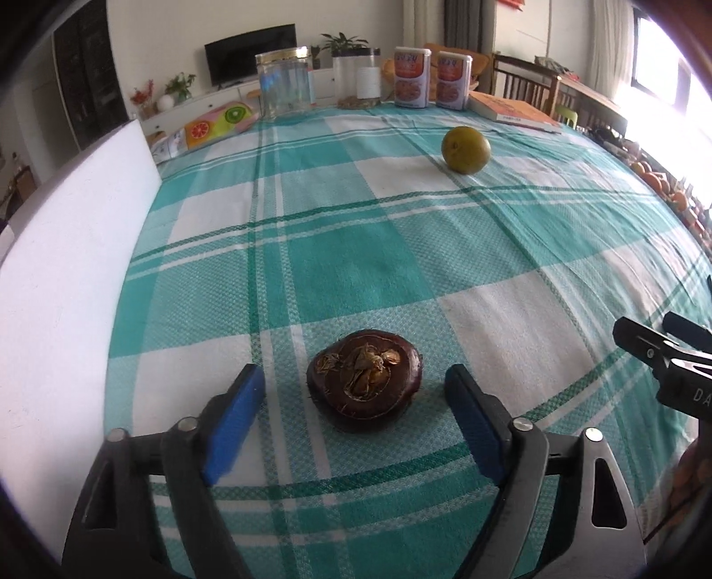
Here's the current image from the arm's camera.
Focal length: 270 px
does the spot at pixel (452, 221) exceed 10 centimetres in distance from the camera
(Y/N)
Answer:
Y
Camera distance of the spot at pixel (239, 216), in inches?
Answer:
8.0
